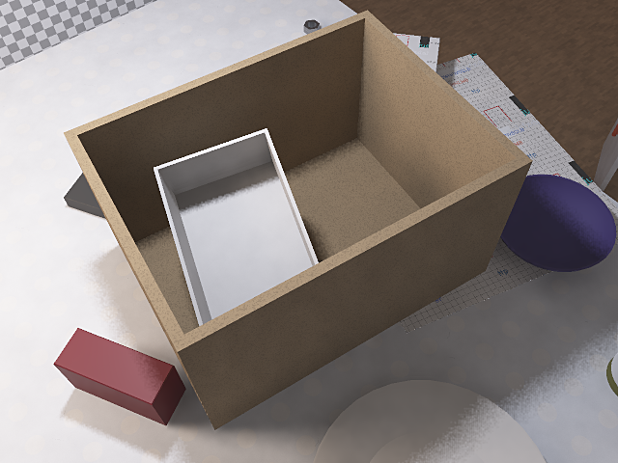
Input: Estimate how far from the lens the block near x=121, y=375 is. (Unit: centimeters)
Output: 65.8 cm
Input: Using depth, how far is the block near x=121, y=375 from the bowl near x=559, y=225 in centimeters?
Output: 60.3 cm
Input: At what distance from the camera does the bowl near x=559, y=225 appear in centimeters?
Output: 84.3 cm
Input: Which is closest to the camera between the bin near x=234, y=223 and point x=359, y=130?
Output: The bin near x=234, y=223
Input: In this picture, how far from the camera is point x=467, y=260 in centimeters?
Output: 74.1 cm
